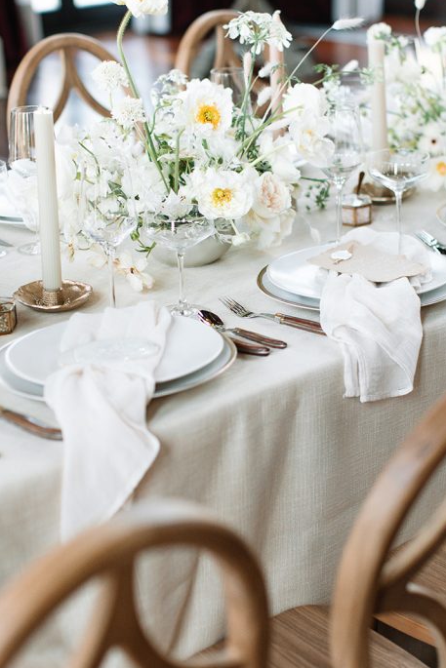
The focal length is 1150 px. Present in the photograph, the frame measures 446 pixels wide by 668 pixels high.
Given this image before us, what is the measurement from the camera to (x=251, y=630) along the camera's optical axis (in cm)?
74

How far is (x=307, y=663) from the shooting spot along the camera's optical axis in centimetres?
129

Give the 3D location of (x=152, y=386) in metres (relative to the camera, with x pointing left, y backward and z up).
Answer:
(0.08, -1.28, -0.06)

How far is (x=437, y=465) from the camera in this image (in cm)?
83

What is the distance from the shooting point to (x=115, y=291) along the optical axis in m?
1.69

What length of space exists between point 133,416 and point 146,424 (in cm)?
3

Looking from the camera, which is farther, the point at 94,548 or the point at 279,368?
the point at 279,368

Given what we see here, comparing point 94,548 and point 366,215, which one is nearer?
point 94,548

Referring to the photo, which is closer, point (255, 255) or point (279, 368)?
point (279, 368)

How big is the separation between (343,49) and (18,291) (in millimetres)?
5761

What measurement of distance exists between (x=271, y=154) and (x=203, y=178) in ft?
0.62

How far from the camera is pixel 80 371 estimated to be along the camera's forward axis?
130 centimetres

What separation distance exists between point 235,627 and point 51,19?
7.31m

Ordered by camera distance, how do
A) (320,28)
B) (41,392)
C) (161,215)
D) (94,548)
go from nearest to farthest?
(94,548)
(41,392)
(161,215)
(320,28)

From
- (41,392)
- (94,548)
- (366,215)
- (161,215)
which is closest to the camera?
(94,548)

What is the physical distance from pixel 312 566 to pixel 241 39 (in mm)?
800

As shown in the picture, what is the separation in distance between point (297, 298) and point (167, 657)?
923 mm

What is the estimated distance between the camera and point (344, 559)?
32.4 inches

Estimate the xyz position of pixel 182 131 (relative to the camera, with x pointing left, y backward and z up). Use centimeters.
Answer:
(6, -165, 29)

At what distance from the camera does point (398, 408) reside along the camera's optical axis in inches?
58.1

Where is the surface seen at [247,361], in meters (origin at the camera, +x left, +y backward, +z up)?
(-0.03, -1.41, -0.03)

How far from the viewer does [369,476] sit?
57.6 inches

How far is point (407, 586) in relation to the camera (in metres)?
0.87
